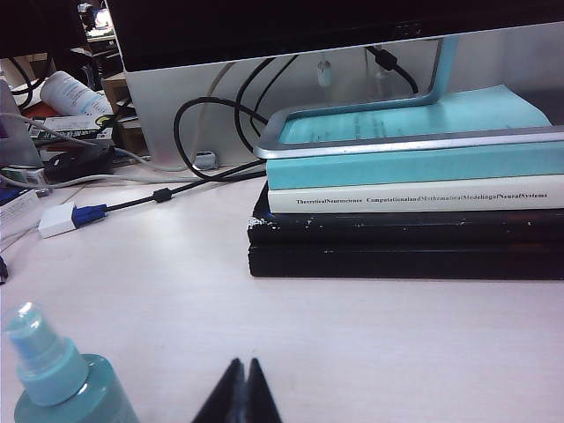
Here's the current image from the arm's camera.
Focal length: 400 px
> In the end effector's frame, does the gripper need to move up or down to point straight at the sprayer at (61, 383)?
down
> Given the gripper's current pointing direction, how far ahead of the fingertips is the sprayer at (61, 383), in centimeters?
about 4.5 centimeters
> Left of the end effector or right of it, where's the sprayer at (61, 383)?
left
